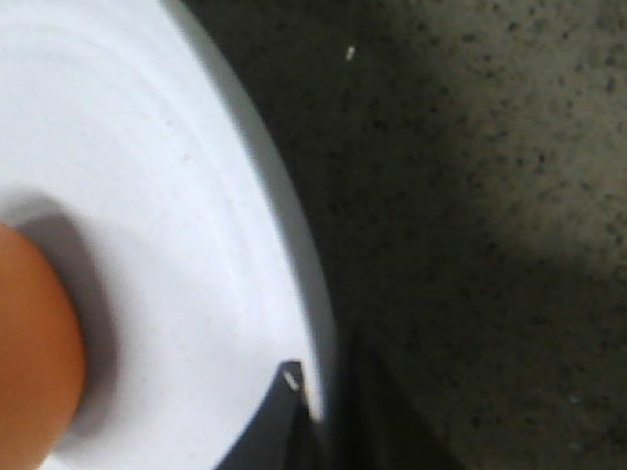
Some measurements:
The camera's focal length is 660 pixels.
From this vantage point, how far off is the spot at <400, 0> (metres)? Looks like 0.157 metres.
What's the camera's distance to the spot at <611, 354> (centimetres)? Somewhere near 14.3 centimetres.
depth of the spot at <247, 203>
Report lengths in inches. Somewhere near 5.0 inches.
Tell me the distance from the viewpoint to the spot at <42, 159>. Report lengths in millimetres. Estimated at 163 millimetres.
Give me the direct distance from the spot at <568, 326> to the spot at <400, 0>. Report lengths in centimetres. Around 8.5 centimetres, point to point.
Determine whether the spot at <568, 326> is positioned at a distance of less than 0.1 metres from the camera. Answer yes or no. No
